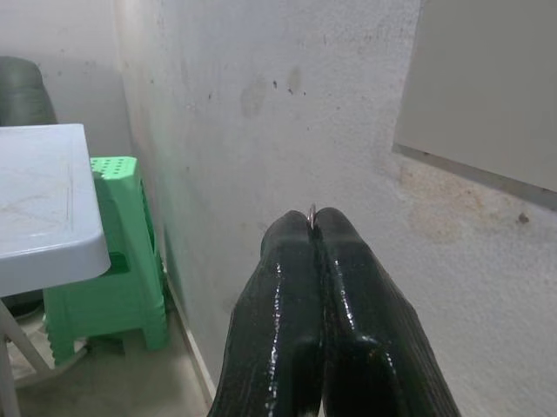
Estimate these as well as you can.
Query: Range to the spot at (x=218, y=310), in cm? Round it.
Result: Around 72 centimeters.
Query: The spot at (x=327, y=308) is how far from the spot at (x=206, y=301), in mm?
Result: Best guess: 785 millimeters.
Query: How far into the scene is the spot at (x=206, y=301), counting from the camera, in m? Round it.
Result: That's 0.80 meters.
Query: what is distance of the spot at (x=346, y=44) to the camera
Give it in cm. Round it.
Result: The camera is 26 centimeters from the spot at (x=346, y=44).
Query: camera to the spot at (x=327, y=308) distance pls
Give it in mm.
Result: About 64 millimeters from the camera.
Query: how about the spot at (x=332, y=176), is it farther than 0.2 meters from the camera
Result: Yes.
